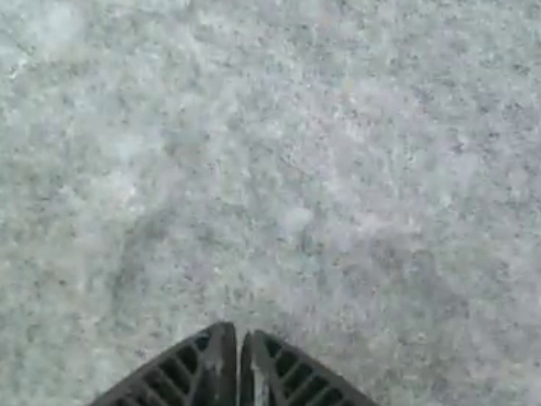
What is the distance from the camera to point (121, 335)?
14.1cm

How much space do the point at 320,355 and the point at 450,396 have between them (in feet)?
0.11

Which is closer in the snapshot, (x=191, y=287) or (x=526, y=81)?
(x=191, y=287)

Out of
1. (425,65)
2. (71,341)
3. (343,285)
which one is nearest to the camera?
(71,341)

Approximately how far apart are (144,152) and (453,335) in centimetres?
8.5

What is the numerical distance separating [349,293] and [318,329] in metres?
0.01

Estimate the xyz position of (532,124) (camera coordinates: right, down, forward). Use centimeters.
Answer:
(7.7, -2.3, 20.0)

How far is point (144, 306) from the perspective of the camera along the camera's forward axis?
0.477 ft

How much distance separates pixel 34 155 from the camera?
0.502 ft

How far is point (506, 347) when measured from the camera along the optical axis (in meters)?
0.16

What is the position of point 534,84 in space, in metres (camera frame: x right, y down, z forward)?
(0.080, -0.036, 0.208)

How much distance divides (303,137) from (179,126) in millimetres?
32

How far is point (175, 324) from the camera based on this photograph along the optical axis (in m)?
0.14

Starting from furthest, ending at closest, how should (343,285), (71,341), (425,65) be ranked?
1. (425,65)
2. (343,285)
3. (71,341)

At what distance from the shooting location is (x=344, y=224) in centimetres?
16.7

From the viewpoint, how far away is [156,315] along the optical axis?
0.14 meters

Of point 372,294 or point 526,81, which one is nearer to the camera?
point 372,294

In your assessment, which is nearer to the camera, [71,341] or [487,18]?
[71,341]

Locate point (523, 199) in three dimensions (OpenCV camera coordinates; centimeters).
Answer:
(7.0, -0.1, 18.6)

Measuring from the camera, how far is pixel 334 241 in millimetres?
164

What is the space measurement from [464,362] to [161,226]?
7.8 centimetres

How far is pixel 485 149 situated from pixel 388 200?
0.123 feet

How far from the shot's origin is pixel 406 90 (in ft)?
0.63
